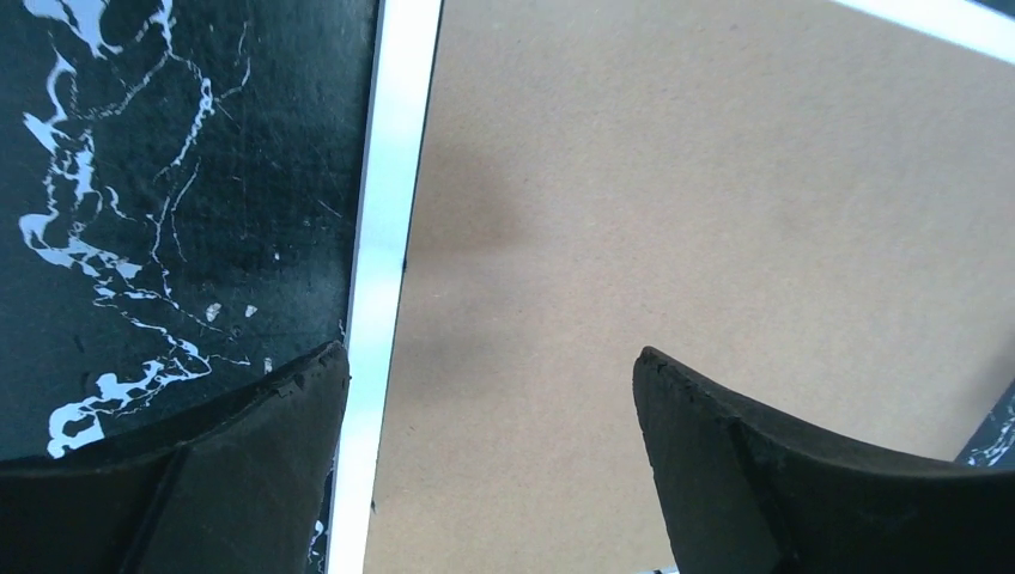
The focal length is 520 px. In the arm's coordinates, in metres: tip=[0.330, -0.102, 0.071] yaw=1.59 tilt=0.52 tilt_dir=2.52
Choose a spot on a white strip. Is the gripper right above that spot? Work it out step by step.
White strip: at (400, 36)
Spot straight below the gripper: (450, 287)
Offset right in the image: about -0.011 m
Offset up in the image: about 0.082 m
Image right, in the arm's axes = (cos(yaw), sin(yaw)) = (cos(1.59), sin(1.59)) = (-0.019, 1.000)
Image up, in the arm's axes = (-sin(yaw), cos(yaw)) = (-1.000, -0.019)
Move = offset right * image right + offset up * image up = -0.011 * (-0.019, 1.000) + 0.082 * (-1.000, -0.019) = (-0.082, -0.013) m
New position = tip + move = (0.330, -0.102) + (-0.082, -0.013) = (0.248, -0.115) m
Distance to move = sqrt((-0.082)^2 + (-0.013)^2) = 0.083 m
Lined up (within 0.02 m)? 0.083 >= 0.02, so no
